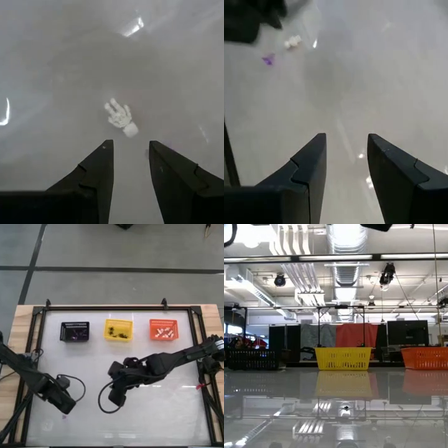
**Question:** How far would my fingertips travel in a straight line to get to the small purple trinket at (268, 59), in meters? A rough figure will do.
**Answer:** 0.33 m.

